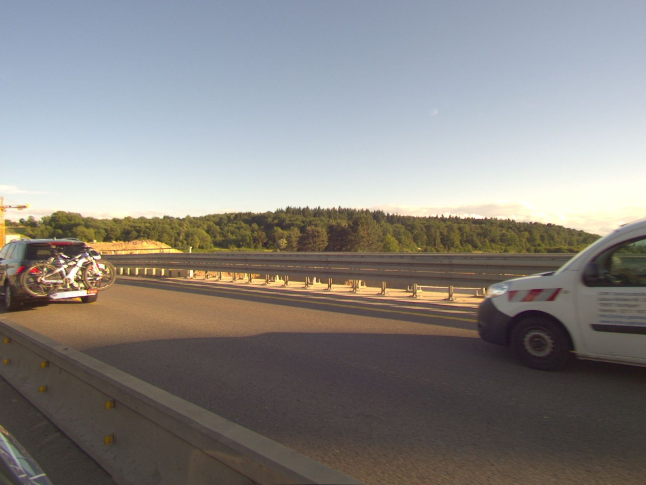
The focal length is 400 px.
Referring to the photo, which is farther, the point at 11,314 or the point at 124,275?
the point at 11,314

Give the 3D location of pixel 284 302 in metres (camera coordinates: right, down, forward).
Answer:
(-1.02, 1.55, 10.66)

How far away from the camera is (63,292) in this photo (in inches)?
326

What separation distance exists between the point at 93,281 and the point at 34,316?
1632 millimetres

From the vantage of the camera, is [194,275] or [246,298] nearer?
[246,298]

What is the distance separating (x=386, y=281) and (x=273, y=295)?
11.8 ft

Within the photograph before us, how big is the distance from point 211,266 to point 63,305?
7933 millimetres

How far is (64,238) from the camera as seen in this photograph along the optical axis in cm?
920

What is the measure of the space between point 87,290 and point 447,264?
26.4 ft

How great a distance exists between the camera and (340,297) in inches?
444

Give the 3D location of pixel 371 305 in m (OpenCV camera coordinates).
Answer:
(1.21, 1.51, 9.96)

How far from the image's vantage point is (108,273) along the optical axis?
8850mm

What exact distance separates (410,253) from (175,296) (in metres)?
7.26

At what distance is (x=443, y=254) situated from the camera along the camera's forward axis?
437 inches

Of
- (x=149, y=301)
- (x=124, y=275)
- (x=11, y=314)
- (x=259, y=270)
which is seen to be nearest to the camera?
(x=124, y=275)

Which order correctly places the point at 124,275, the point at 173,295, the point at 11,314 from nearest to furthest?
the point at 124,275
the point at 11,314
the point at 173,295

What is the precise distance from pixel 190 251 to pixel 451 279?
13.7 meters

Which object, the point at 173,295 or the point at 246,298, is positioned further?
the point at 173,295

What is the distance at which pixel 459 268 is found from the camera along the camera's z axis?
378 inches

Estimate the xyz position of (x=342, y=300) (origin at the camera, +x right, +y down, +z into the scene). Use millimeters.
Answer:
(553, 1533, 10925)

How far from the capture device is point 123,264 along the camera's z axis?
341 inches

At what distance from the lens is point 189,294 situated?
12875 millimetres

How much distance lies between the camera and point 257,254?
1648cm
